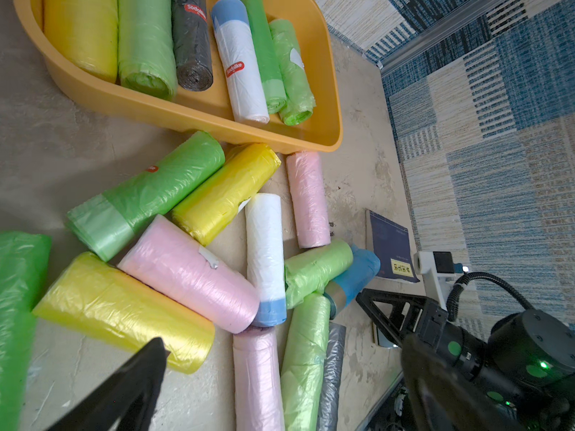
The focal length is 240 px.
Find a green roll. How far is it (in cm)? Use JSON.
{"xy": [153, 190], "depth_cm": 21.1}
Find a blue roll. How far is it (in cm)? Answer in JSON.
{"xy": [358, 269], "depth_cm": 39.1}
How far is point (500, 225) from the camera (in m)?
0.571
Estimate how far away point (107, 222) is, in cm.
18.6
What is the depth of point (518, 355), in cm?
25.7
